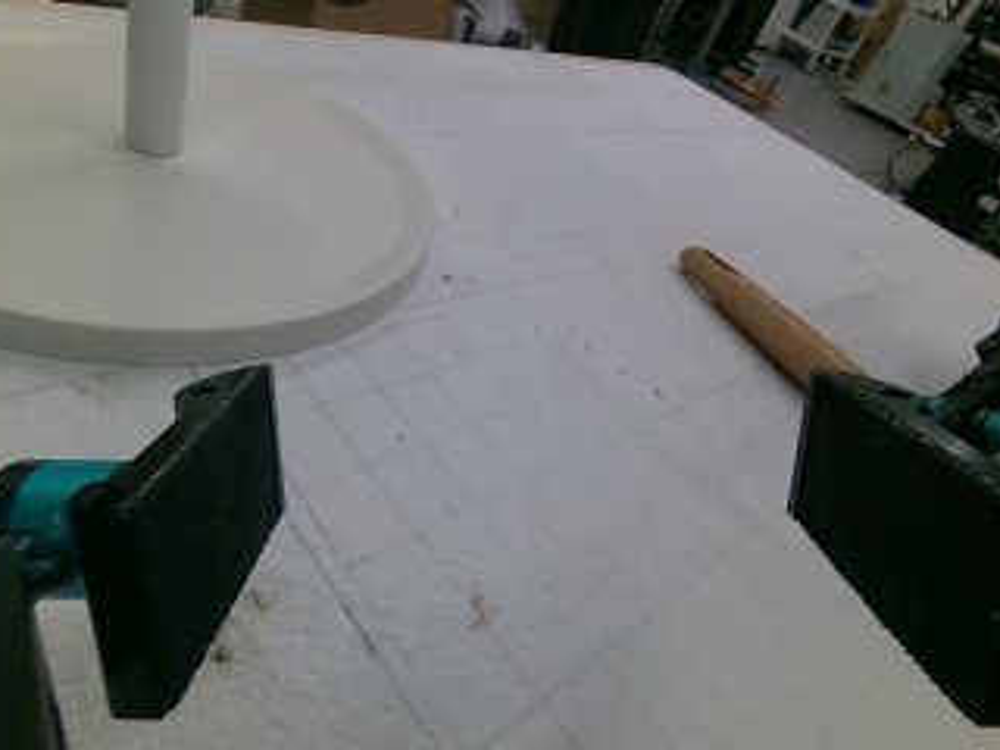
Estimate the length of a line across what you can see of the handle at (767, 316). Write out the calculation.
Physical size ~ 2.1 cm
Opposite edges: (749, 340), (780, 301)
Apparent size = sqrt((780 - 749)**2 + (340 - 301)**2) = 50 px
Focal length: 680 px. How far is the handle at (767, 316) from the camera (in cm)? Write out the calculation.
Distance = focal length * physical size / apparent size = 680 * 2.1 / 50 = 28.6 cm
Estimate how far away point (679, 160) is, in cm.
46.5
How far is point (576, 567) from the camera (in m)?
0.177
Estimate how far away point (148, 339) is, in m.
0.178
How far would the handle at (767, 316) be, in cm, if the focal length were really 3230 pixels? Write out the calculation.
Distance = focal length * physical size / apparent size = 3230 * 2.1 / 50 = 135.7 cm
